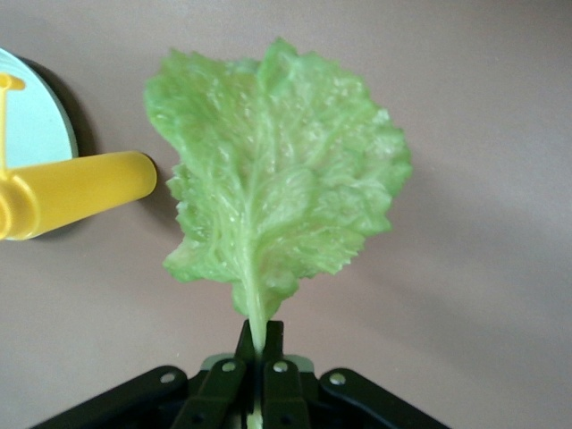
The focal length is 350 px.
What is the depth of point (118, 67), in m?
0.323
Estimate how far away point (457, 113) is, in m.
0.272
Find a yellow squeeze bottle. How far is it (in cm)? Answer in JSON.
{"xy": [45, 197], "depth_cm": 22.4}
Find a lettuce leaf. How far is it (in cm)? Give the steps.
Location: (292, 169)
Endpoints: (162, 69), (348, 262)
Apparent span = sqrt((348 - 162)**2 + (262 - 69)**2) = 268 px
Actual span ~ 11.5 cm
Distance = focal length * actual span / apparent span = 350 * 11.5 / 268 = 15.0 cm
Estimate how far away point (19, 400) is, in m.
0.484
